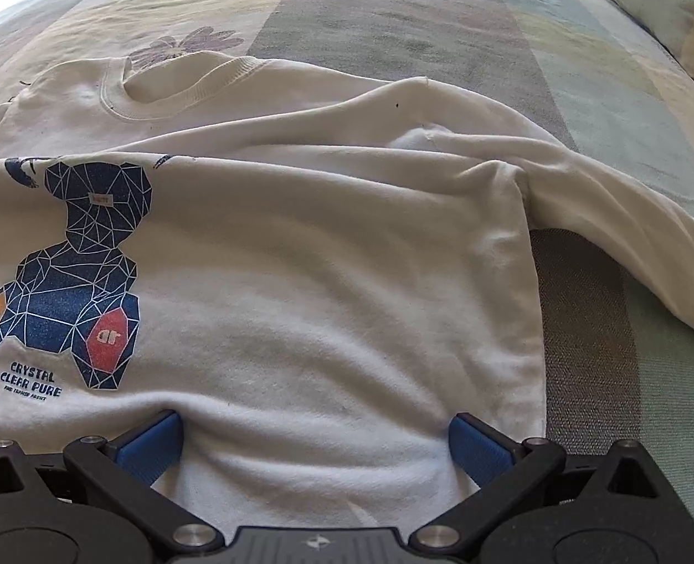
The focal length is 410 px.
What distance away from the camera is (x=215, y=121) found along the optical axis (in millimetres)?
206

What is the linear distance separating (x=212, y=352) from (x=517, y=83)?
286 mm

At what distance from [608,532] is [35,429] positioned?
0.608 feet

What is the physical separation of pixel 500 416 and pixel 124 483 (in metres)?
0.129

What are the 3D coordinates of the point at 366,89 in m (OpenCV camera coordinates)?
(0.013, -0.110, 0.219)

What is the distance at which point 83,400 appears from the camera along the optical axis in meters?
0.133

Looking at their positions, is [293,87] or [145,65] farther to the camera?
[145,65]

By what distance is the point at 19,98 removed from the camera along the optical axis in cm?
23.9

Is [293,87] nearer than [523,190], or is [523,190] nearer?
[523,190]

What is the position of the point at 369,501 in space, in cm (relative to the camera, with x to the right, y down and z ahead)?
(0.9, 7.3, 12.5)

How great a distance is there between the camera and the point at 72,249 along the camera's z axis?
0.173 m

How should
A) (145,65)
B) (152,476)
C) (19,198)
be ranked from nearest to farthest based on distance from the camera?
(152,476) < (19,198) < (145,65)

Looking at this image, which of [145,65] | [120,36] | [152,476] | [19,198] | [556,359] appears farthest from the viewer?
[120,36]

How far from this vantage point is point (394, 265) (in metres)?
0.174

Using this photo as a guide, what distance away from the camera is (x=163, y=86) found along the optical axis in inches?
8.87

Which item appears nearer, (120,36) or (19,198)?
(19,198)

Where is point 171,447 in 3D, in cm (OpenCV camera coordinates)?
(-5.8, 5.5, 12.1)

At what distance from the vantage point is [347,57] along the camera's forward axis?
0.896 ft

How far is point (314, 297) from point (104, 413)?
0.094m

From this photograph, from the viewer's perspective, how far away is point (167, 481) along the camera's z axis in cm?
12.1

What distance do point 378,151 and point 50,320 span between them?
166mm

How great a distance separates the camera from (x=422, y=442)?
137mm

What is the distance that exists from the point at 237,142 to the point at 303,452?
14.5 centimetres
